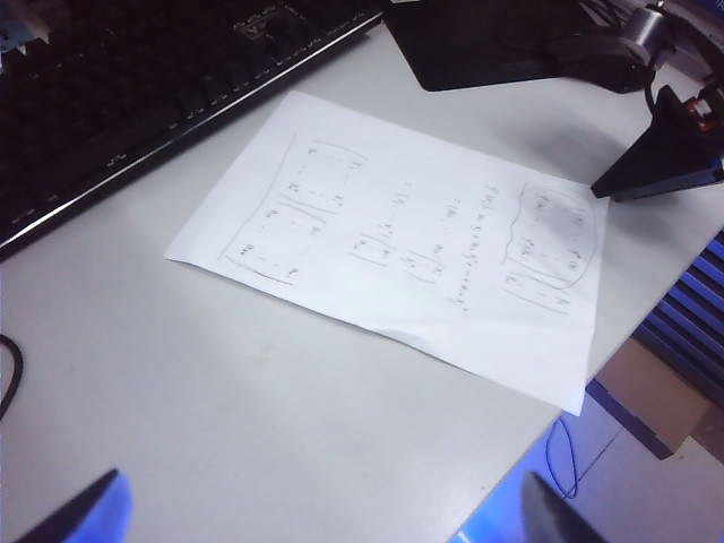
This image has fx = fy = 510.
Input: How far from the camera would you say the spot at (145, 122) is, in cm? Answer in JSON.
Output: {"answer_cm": 38}
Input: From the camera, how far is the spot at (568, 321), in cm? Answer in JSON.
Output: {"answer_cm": 36}
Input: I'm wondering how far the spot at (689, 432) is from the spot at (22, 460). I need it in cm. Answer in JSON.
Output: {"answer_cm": 133}
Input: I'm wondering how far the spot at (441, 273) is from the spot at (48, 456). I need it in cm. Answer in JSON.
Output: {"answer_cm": 26}
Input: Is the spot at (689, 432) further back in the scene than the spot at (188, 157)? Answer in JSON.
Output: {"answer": true}
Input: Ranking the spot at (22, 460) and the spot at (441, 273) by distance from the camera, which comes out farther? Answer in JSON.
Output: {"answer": "spot at (441, 273)"}
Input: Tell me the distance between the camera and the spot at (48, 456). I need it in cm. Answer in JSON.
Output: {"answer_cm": 28}
